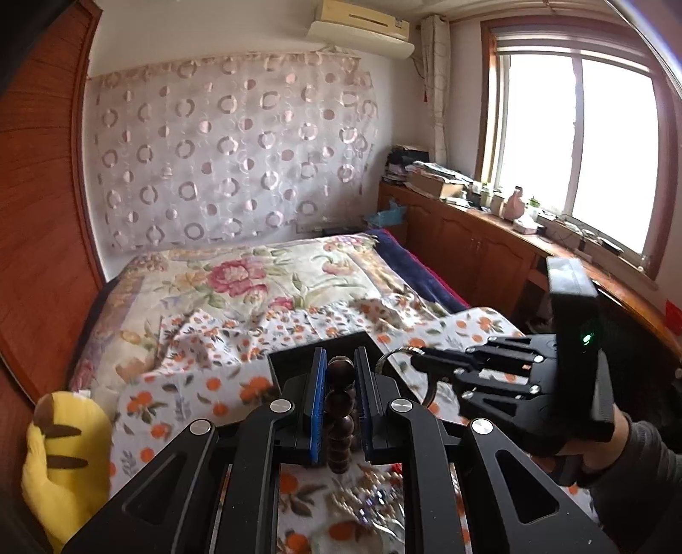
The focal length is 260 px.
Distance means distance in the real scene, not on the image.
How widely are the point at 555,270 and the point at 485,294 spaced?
4.915ft

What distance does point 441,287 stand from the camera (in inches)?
42.87

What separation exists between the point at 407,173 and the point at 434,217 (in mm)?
519

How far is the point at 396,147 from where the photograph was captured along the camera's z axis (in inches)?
78.18

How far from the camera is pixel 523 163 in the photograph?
4.560 ft

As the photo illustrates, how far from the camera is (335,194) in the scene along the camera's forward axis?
2.08m

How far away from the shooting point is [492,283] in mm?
1353

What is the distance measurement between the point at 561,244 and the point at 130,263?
7.882ft

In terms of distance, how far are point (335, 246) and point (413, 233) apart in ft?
2.78

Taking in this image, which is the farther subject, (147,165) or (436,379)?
(147,165)

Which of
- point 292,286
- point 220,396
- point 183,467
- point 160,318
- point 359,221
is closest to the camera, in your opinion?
point 183,467

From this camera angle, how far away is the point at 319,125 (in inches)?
68.13

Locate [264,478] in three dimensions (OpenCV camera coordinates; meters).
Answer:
(-0.018, 0.044, 0.048)

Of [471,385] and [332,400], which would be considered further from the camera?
[471,385]

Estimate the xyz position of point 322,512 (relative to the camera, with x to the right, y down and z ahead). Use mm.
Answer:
(-17, 213, 183)

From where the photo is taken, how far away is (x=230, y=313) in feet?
2.83

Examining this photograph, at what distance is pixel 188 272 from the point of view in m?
1.06

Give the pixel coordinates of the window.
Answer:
(596, 140)
